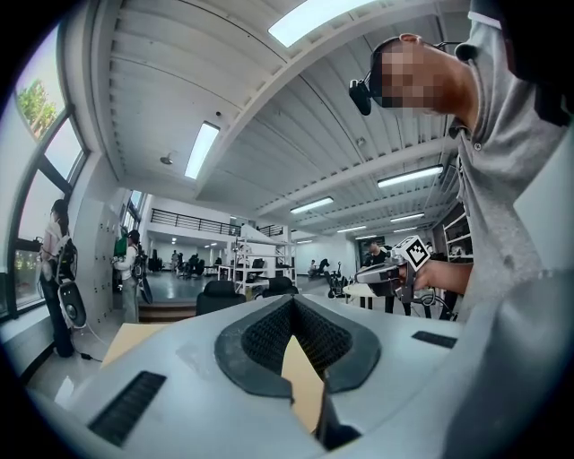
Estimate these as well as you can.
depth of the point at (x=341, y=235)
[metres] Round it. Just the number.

4.7

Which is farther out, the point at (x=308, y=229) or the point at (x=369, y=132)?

point at (x=308, y=229)

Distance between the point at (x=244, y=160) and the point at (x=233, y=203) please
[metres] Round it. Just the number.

1.9

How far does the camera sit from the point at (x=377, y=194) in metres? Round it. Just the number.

3.3

